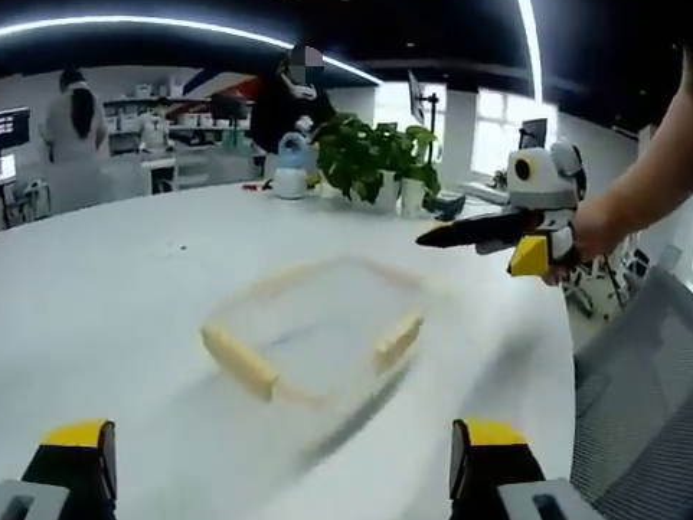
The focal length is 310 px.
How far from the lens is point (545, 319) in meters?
0.398

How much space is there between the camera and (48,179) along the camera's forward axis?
128.3 cm

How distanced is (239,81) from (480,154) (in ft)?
16.110

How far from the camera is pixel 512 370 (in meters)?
0.276

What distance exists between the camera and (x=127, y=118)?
380.7 centimetres

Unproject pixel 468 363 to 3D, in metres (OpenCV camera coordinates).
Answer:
(0.129, 0.102, 0.282)

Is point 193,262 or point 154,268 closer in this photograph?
point 154,268

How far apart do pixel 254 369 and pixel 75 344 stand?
8.90 inches

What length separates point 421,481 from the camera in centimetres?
15.6

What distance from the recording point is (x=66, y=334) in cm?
21.0

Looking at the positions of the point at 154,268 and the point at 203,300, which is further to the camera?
the point at 154,268

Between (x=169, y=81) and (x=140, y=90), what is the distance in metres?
0.581

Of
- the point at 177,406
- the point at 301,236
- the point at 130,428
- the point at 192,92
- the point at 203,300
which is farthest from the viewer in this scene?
the point at 192,92

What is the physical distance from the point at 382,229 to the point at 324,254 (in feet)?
0.792

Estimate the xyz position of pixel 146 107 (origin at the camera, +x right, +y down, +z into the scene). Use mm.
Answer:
(-3356, -2808, 4021)

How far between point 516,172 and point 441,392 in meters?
0.242

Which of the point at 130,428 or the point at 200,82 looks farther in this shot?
the point at 200,82

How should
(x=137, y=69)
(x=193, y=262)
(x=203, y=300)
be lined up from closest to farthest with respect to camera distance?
(x=203, y=300) < (x=193, y=262) < (x=137, y=69)

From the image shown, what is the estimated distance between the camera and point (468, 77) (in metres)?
5.001

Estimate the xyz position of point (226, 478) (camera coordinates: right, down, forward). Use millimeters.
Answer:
(-67, 131, 138)

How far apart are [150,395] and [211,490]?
0.097 meters

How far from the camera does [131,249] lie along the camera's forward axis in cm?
43.9

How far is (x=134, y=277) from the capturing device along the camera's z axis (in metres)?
0.349
